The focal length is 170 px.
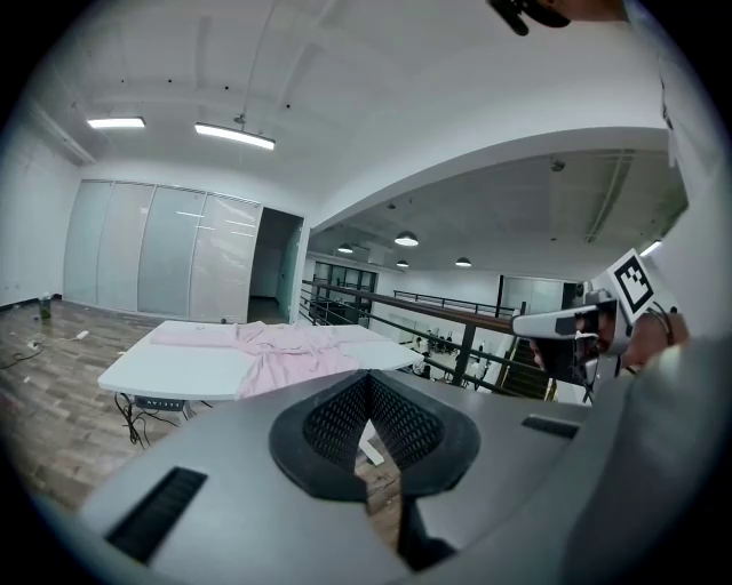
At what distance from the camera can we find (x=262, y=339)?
0.675 metres

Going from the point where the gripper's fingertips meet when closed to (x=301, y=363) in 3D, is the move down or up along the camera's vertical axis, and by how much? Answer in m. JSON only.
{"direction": "down", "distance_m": 0.209}

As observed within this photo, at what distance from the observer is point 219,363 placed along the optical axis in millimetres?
423

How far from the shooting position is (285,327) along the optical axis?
907mm

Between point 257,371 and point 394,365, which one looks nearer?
point 257,371

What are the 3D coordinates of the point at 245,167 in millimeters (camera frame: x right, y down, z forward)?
(-2409, -2385, 2484)

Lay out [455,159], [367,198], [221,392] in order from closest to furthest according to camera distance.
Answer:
[221,392] < [455,159] < [367,198]

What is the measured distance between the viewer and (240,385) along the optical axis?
1.189ft

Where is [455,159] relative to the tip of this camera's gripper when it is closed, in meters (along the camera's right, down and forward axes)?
(0.705, -1.141, 1.029)

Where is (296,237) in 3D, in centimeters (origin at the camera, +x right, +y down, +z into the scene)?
(-163.0, -118.9, 359.2)

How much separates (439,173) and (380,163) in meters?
0.922

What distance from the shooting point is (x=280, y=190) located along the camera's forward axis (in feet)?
9.806

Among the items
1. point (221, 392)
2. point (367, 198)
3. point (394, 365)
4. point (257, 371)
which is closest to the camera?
point (221, 392)

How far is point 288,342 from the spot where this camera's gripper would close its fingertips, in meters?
0.739

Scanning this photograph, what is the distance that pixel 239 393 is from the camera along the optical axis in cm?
33.5

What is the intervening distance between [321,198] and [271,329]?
11.273 feet

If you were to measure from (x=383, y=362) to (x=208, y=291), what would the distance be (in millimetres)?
3467

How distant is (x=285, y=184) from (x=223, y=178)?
122.7 cm

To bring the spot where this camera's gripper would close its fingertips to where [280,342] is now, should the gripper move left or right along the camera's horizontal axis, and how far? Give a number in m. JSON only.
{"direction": "left", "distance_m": 0.404}

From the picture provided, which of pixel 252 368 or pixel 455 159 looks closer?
pixel 252 368

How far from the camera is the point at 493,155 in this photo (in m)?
0.962

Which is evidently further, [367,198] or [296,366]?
[367,198]

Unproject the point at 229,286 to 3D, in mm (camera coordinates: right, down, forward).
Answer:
(-2607, -71, 2684)

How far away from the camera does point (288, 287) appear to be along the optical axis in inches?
142.94

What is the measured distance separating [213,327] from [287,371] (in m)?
0.531

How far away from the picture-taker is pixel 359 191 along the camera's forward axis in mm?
2194

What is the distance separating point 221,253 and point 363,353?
3.355 m
